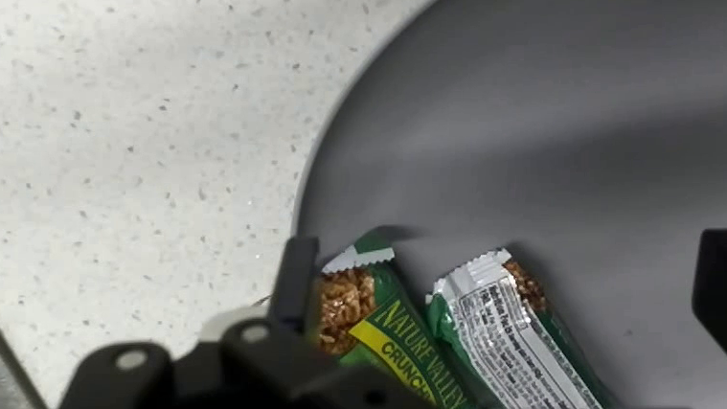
Tell me the distance from the viewpoint to the green Nature Valley bar seen at x=419, y=349. Answer: 10.9 inches
Let me know the depth of the spot at x=558, y=154. Answer: 10.1 inches
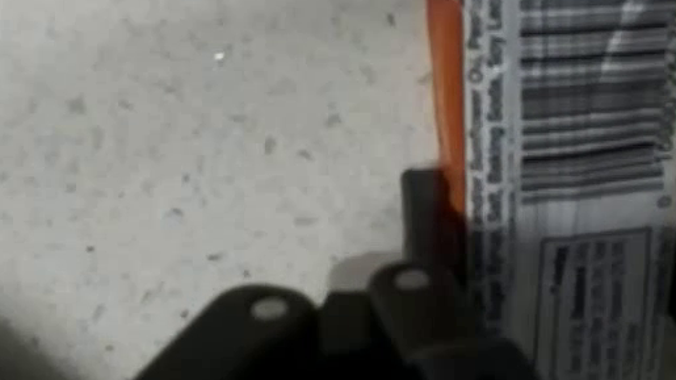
Tell me the distance from the viewpoint to the spot at x=171, y=174. Answer: 7.0 inches
Let me know the depth of the spot at x=340, y=71. Answer: 6.6 inches
